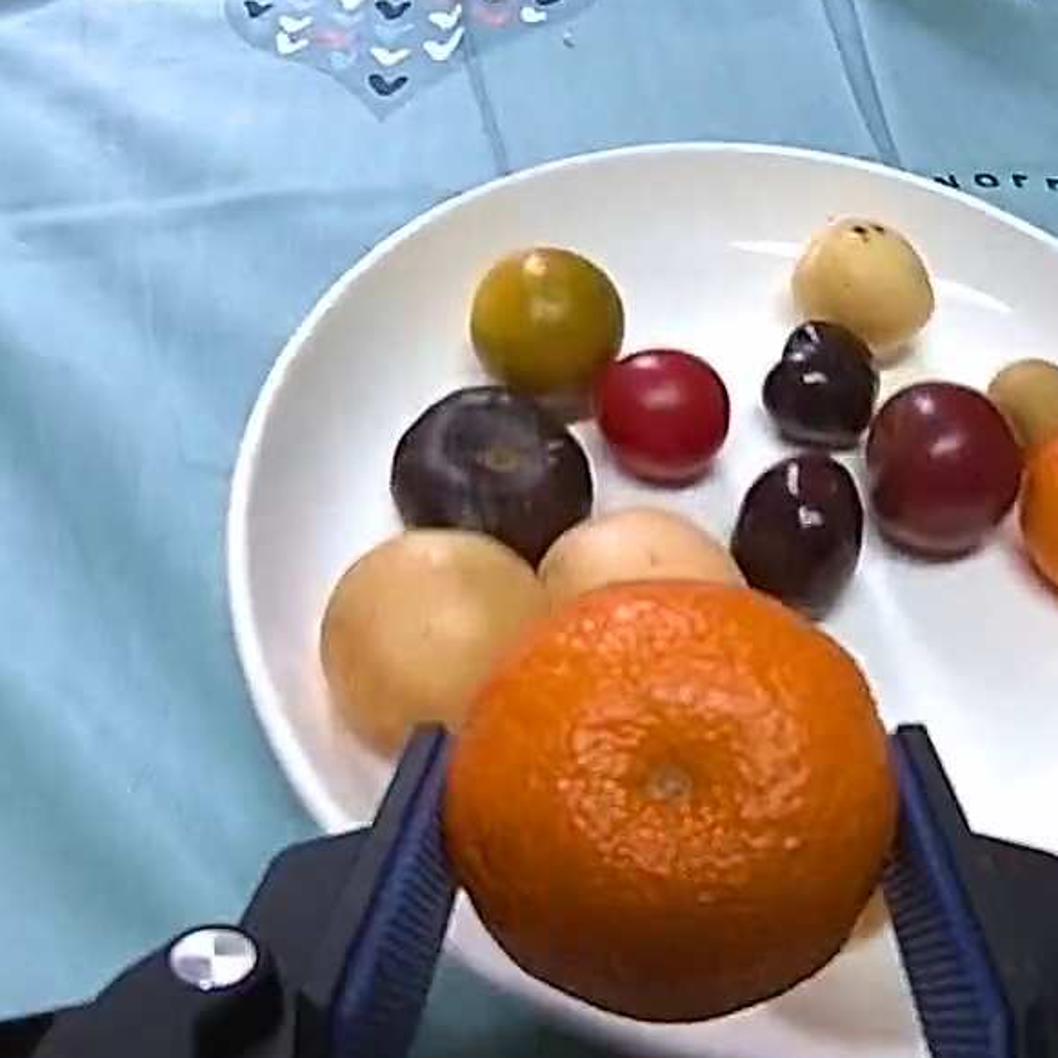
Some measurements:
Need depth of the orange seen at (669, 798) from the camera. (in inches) Around 3.8 inches.
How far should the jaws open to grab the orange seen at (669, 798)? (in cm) Around 4.2 centimetres.
